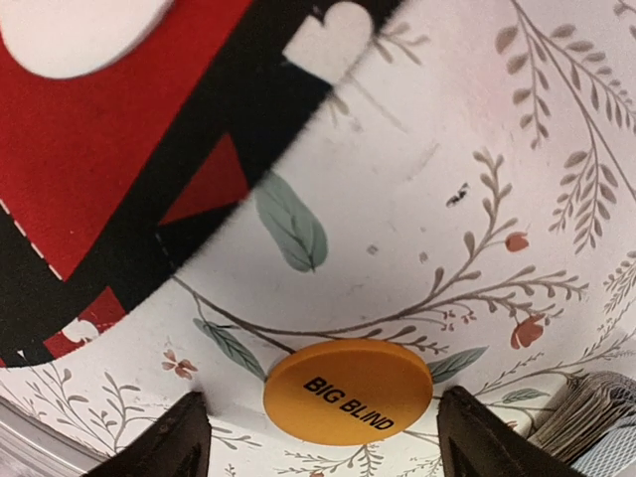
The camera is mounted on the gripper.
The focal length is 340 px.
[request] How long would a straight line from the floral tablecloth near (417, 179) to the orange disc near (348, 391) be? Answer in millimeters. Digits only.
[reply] 56
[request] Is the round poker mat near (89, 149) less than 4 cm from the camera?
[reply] nope
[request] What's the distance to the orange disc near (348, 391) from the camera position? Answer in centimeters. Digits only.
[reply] 8.3
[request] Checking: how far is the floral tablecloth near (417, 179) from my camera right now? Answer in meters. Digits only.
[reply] 0.062
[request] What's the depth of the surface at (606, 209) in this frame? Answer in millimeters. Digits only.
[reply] 65
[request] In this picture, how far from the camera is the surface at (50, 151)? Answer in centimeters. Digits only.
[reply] 5.5
